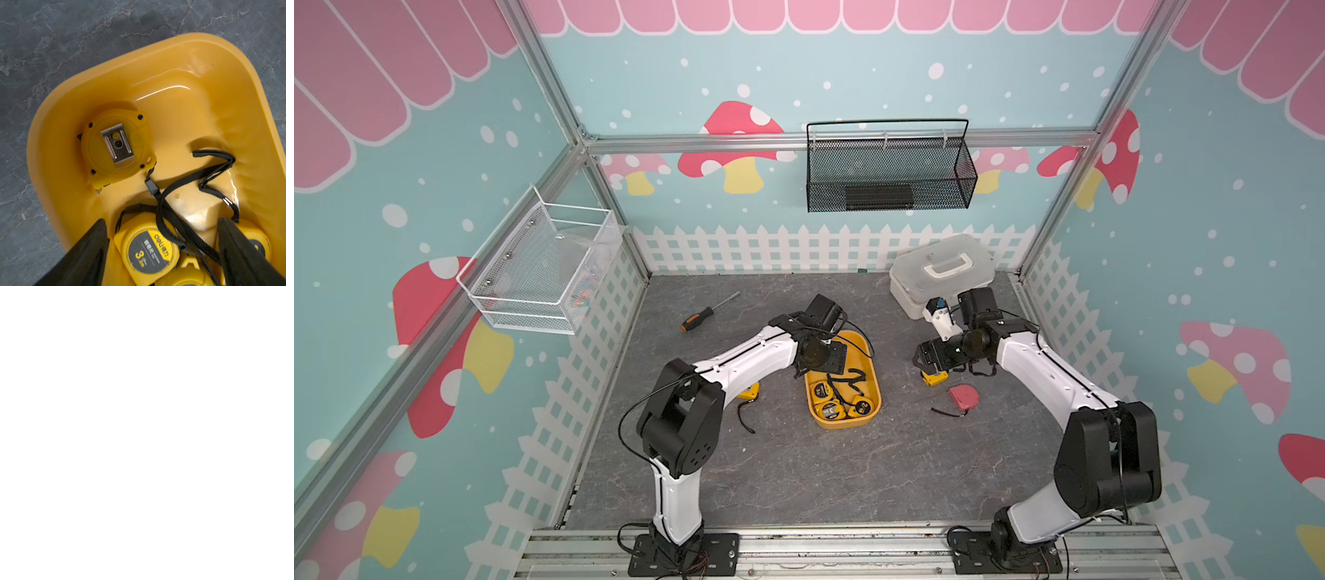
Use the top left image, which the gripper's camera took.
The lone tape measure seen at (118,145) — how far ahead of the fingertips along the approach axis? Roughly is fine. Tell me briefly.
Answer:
Close to 6 centimeters.
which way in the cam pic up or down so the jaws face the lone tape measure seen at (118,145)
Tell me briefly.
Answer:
It has to go up to point at the lone tape measure seen at (118,145).
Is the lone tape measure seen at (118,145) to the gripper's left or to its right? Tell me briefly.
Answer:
Left, no doubt.
